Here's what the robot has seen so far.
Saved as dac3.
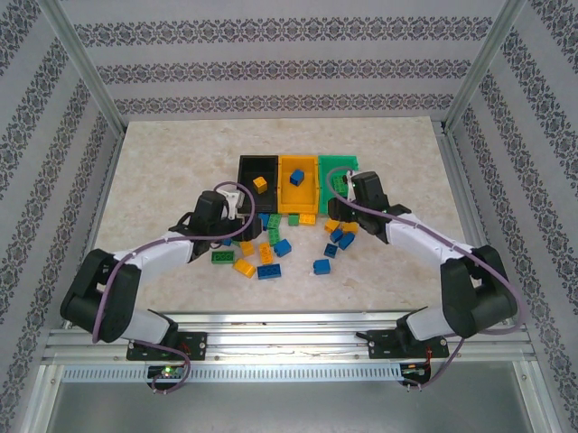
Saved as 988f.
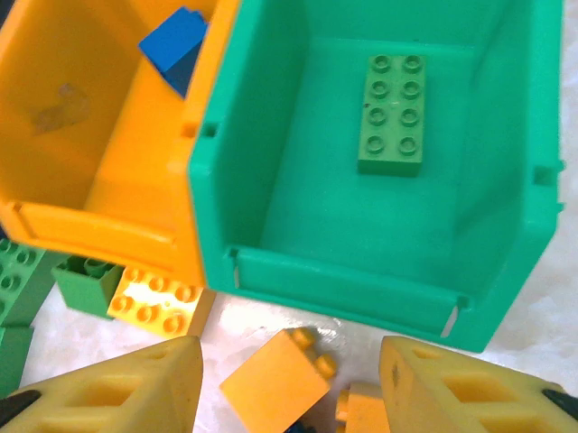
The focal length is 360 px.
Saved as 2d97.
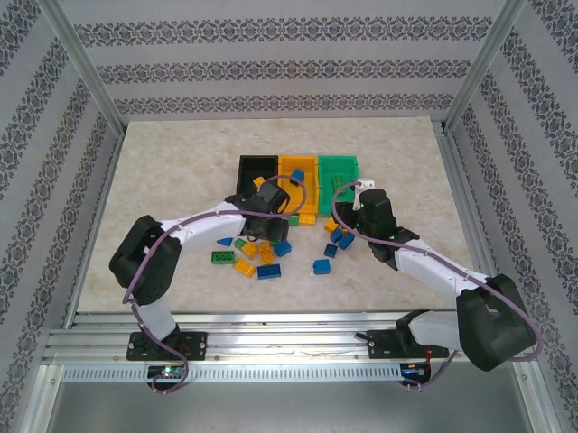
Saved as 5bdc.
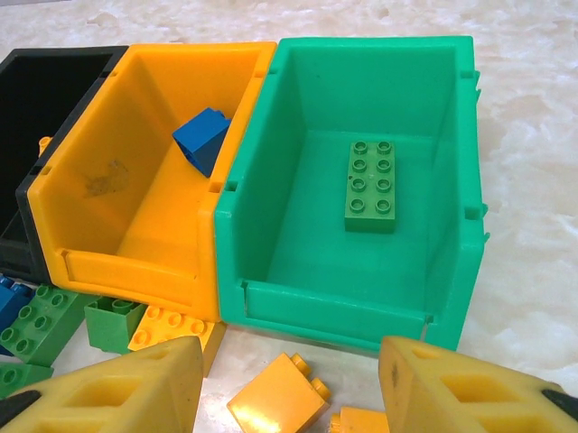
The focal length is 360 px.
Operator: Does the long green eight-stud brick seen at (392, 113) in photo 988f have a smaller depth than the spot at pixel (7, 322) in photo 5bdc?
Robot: yes
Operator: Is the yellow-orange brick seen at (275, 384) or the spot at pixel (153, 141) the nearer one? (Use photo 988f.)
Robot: yellow-orange brick seen at (275, 384)
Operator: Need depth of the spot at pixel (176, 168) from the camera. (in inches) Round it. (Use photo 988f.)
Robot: 5
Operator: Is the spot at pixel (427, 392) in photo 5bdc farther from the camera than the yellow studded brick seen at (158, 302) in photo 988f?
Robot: no
